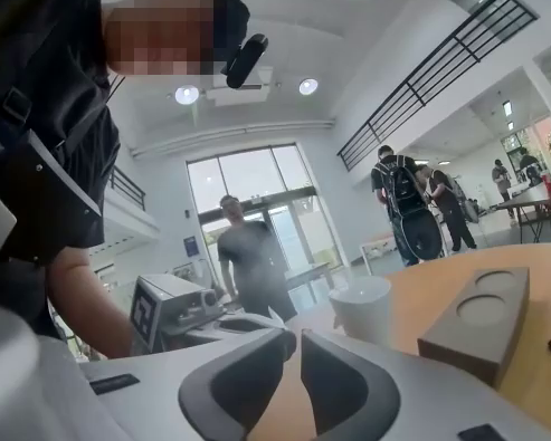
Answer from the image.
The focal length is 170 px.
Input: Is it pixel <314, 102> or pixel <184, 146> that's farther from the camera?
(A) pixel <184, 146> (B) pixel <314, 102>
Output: B
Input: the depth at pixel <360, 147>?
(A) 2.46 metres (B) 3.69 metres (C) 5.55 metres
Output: C
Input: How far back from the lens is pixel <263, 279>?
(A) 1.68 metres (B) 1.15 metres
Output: A
